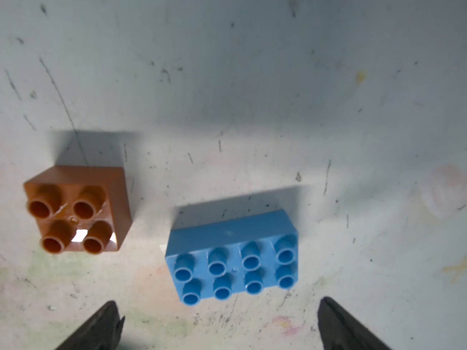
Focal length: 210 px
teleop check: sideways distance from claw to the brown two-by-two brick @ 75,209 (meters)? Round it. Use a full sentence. The TCP must translate sideways to align with the brown two-by-two brick @ 75,209, by 0.06 meters to the left.
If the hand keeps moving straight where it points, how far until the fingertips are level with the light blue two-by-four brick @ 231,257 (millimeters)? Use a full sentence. In the gripper's forward direction, the gap from the tips to the light blue two-by-four brick @ 231,257 measures 15 millimeters.
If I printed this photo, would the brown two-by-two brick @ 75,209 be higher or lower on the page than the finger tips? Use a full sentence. In the photo, the brown two-by-two brick @ 75,209 appears higher than the finger tips.
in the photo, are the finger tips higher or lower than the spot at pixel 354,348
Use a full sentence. The finger tips are higher in the photo.
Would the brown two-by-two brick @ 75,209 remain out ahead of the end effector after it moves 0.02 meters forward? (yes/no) no
